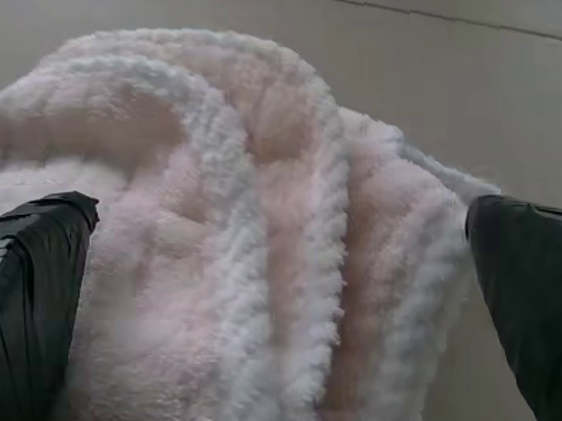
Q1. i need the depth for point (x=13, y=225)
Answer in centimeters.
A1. 7.5 centimeters

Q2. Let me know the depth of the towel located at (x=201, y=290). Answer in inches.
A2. 3.5 inches

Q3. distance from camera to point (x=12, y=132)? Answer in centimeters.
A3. 11.7 centimeters

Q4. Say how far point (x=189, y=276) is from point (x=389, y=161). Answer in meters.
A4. 0.044 meters

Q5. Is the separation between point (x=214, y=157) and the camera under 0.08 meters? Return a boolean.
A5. false

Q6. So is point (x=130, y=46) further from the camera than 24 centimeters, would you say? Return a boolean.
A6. false

